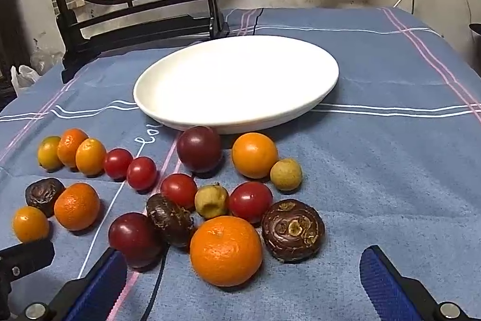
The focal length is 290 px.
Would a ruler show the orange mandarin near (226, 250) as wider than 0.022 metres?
Yes

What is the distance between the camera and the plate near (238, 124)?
25.8 centimetres

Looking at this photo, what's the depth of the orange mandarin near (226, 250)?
16.2 centimetres

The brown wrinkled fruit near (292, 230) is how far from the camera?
18.4 centimetres

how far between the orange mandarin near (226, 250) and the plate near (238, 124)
12.8 centimetres

